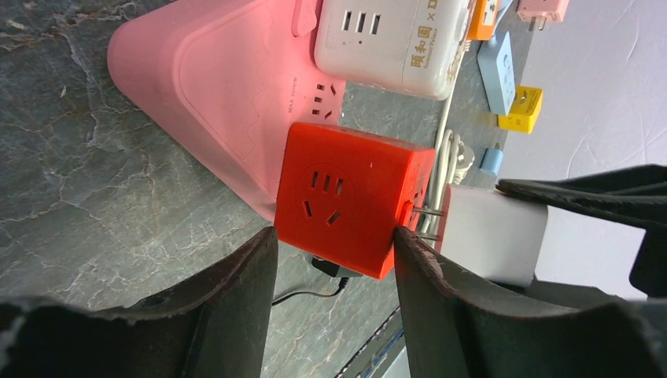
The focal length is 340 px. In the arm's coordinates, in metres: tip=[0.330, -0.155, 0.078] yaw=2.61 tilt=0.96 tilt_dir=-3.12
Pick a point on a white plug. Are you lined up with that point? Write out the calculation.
White plug: at (390, 43)
Where the gripper would land if lowered vertically: (334, 232)
Gap right in the picture ≈ 0.025 m
Gap up in the picture ≈ 0.076 m
Picture right, in the arm's axes = (cos(yaw), sin(yaw)) = (cos(2.61), sin(2.61)) = (-0.862, 0.507)
Picture up, in the arm's axes = (-sin(yaw), cos(yaw)) = (-0.507, -0.862)
Move = gap right × picture right + gap up × picture up = 0.025 × (-0.862, 0.507) + 0.076 × (-0.507, -0.862) = (-0.060, -0.053) m
New position = tip + move = (0.330, -0.155) + (-0.060, -0.053) = (0.270, -0.208) m
Length of the move = √((-0.060)² + (-0.053)²) = 0.080 m
Lined up (within 0.02 m)? 0.080 ≥ 0.02, so no
